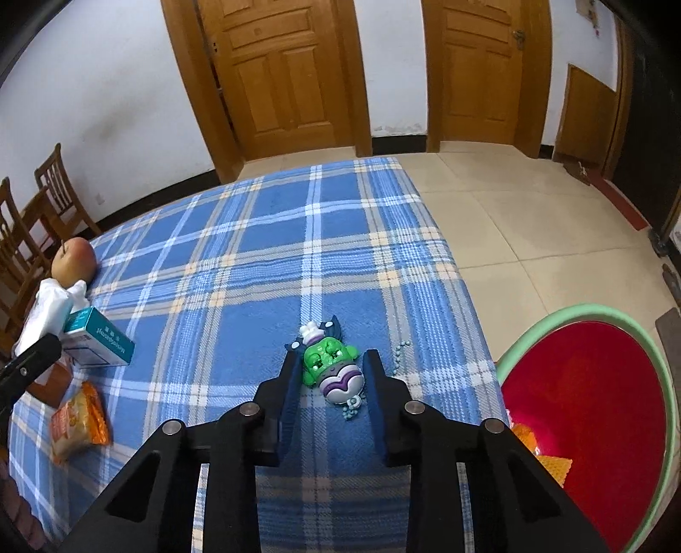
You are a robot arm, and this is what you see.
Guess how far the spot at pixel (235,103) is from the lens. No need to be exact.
132 cm
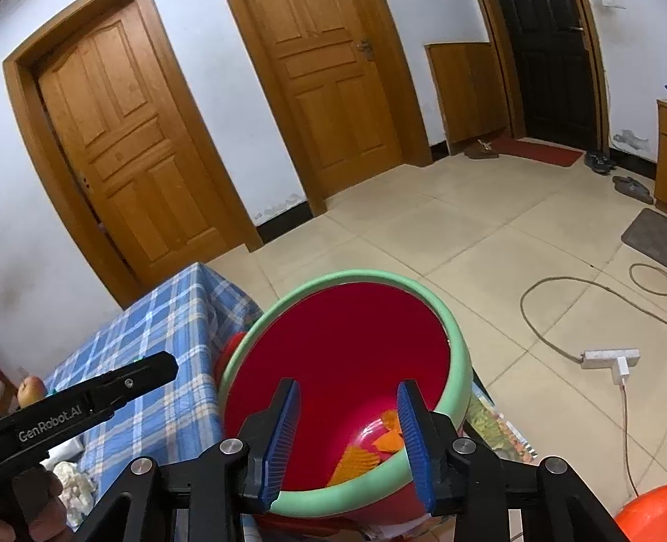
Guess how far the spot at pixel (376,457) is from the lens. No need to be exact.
38 cm
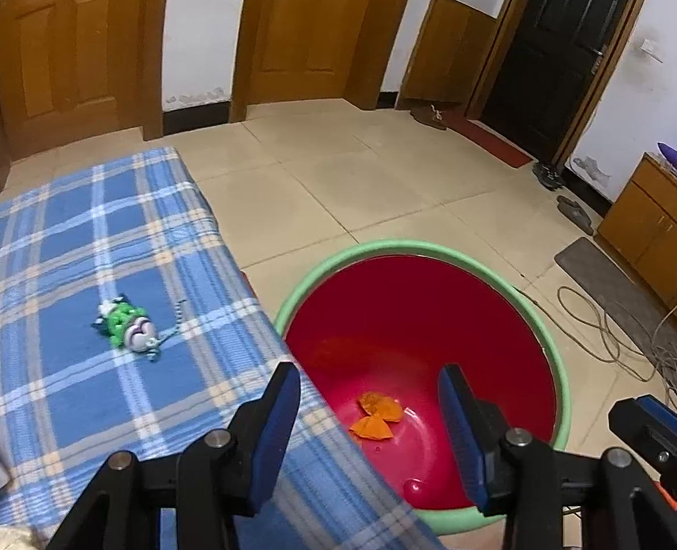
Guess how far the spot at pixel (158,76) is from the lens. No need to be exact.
122 cm
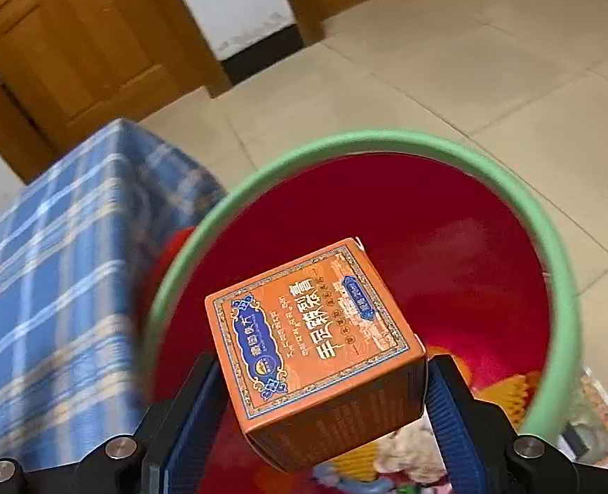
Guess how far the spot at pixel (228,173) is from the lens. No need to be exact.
130 cm
